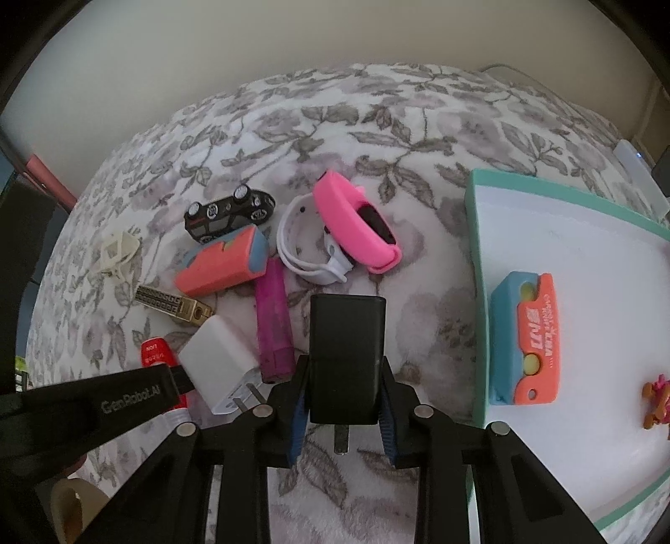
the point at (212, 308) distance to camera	16.8 centimeters
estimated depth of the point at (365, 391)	9.3 centimeters
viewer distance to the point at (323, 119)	22.3 centimeters
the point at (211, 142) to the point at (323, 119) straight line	15.2 centimeters
